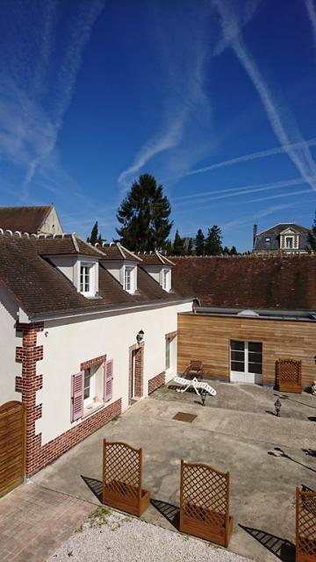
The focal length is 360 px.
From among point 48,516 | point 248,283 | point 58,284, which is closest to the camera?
point 48,516

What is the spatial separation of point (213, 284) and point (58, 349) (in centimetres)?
1379

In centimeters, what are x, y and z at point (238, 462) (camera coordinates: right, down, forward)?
(210, 474, 938)

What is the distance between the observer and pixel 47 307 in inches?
351

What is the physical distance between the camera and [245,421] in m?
12.3

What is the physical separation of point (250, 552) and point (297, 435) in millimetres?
5723

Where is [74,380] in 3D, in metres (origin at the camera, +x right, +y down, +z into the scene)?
(-2.31, 2.75, 9.88)

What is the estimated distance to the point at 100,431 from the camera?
1115 cm

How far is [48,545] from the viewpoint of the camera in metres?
6.26

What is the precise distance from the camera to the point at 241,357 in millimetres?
17047

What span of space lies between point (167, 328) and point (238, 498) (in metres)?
9.47

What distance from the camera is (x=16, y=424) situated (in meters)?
8.04

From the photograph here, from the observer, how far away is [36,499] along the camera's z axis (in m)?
7.58

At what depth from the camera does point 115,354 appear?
12.2 meters

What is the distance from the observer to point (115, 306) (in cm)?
1202

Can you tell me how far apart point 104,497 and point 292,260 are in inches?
697

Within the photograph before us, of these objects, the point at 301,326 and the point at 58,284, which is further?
the point at 301,326

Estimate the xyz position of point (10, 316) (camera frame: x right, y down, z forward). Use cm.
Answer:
(-354, 86, 862)

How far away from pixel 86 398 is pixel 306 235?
53822 millimetres

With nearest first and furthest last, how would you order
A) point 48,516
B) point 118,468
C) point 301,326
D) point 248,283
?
point 48,516 → point 118,468 → point 301,326 → point 248,283

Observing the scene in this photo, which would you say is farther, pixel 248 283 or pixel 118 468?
pixel 248 283

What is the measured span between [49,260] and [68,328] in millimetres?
2804

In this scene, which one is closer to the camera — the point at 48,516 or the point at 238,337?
the point at 48,516
